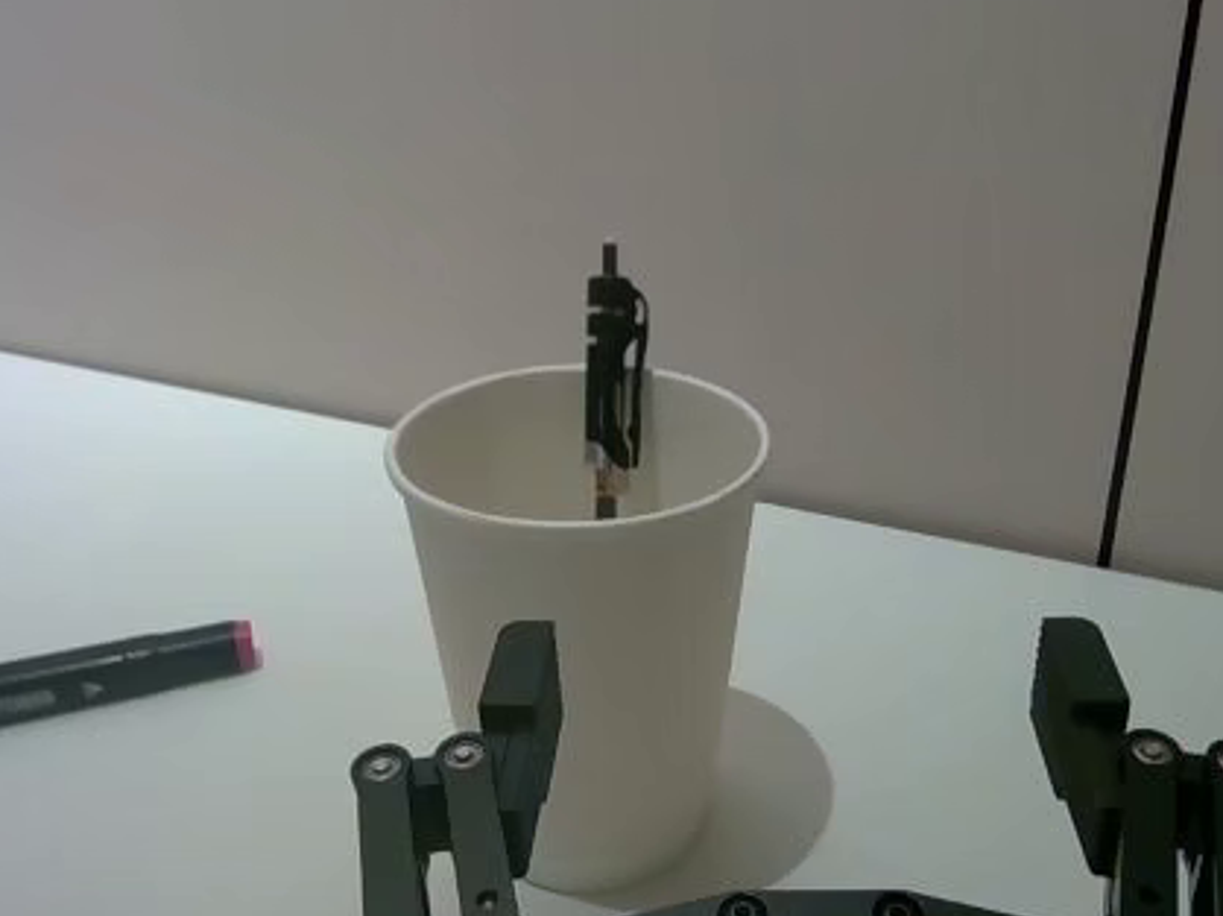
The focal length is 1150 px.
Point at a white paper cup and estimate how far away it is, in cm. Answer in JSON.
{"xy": [639, 586], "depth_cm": 24.1}
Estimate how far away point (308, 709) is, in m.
0.352
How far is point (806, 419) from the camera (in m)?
0.464
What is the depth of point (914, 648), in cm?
38.6
